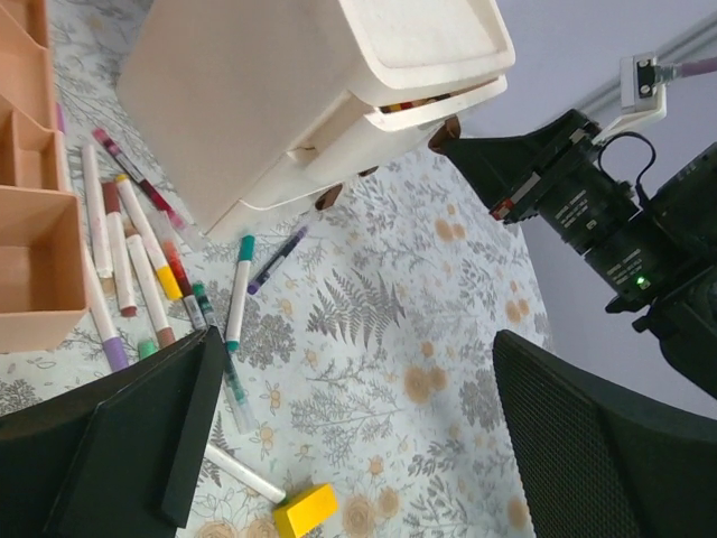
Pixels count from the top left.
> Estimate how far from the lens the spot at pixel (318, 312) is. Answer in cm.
Roughly 53.0 centimetres
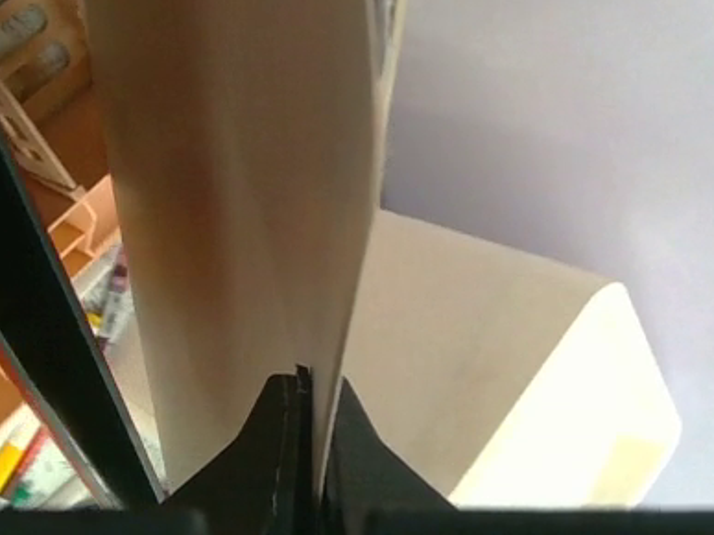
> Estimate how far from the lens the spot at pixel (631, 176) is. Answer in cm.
Roughly 51.6 centimetres
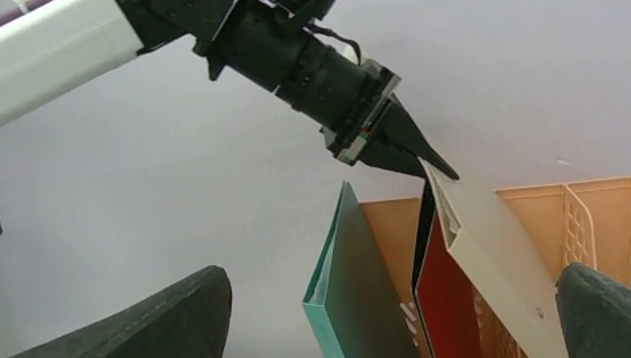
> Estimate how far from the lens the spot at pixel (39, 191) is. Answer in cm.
Roughly 80.8 centimetres
